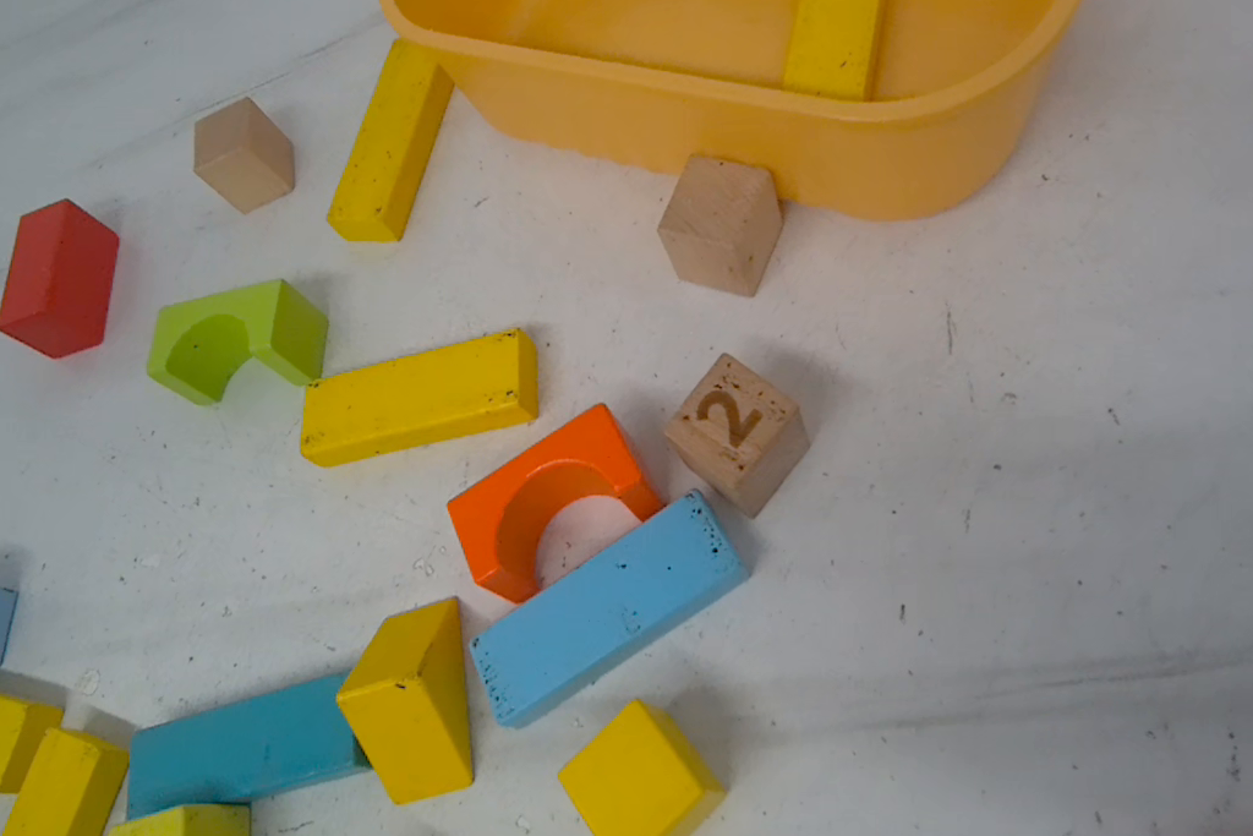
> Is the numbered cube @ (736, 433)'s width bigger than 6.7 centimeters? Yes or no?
No
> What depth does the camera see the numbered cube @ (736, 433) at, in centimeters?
~24.1 centimeters
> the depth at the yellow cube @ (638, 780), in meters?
~0.216 meters
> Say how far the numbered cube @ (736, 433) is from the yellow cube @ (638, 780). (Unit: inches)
~3.7 inches
